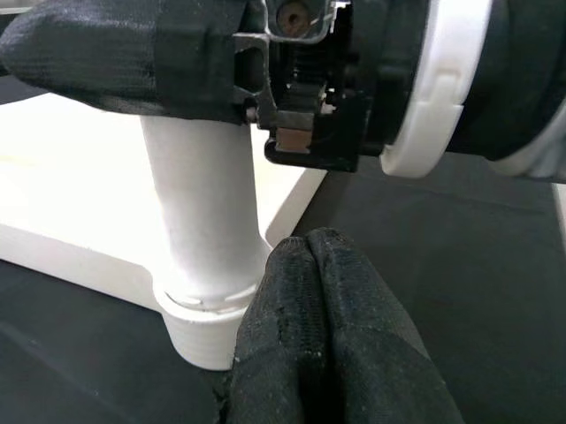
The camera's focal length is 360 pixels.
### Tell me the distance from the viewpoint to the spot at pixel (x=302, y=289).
Roughly 6.8 centimetres.

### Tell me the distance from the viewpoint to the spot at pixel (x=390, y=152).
Roughly 9.1 centimetres.

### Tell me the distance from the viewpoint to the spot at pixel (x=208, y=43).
Roughly 7.6 centimetres.

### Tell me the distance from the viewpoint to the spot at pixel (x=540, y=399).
Roughly 17.4 centimetres.

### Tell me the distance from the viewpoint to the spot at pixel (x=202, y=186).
Roughly 12.9 centimetres.

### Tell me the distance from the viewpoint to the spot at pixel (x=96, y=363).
Roughly 18.4 centimetres.

